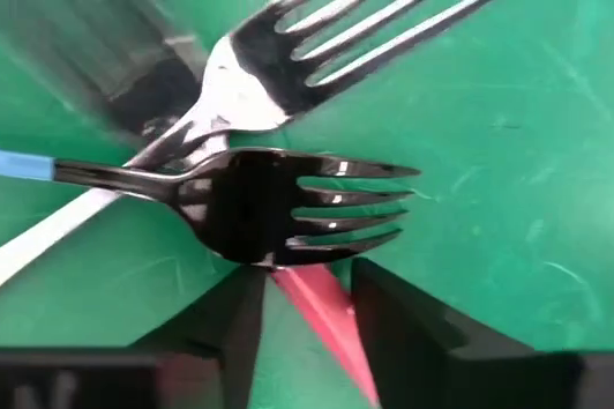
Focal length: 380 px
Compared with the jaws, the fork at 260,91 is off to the left.
